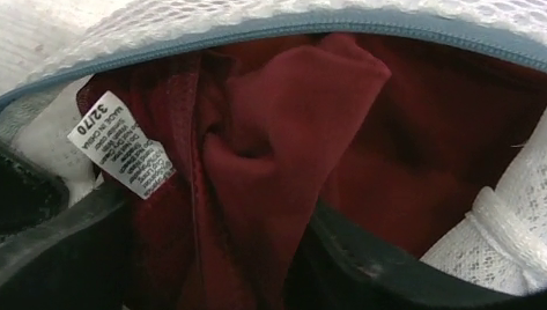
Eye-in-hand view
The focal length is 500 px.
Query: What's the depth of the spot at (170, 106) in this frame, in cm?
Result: about 11.0 centimeters
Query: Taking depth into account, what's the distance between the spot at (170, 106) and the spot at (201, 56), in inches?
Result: about 0.5 inches
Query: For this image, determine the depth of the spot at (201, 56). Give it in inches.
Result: about 4.3 inches
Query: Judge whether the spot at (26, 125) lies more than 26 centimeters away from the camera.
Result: no
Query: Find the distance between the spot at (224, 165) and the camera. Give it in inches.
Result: about 4.1 inches
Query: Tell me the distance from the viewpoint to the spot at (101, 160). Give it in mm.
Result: about 114 millimeters
